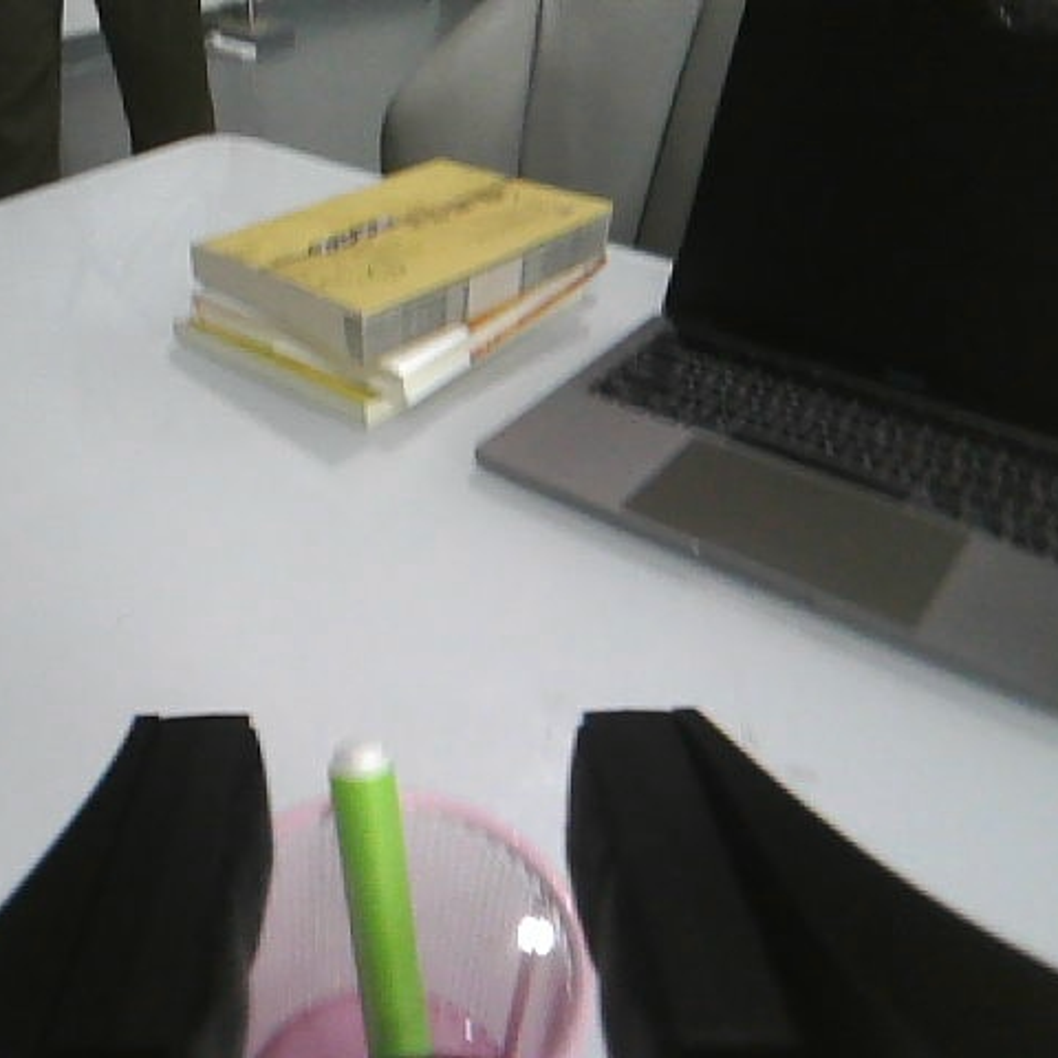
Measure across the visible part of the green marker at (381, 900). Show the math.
Physical size ≈ 1.1 cm
Edge pixels: (349, 905), (408, 897)
Size in the image = √((408 - 349)² + (905 - 897)²) = 60 px
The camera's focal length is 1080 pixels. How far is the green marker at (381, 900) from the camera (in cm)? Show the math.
Depth = focal length × physical size / size in the image = 1080 × 1.1 / 60 = 19.8 cm
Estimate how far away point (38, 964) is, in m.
0.078
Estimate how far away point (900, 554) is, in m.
0.491
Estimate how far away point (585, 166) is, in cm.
106.2
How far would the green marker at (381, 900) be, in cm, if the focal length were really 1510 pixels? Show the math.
Depth = focal length × physical size / size in the image = 1510 × 1.1 / 60 = 27.7 cm
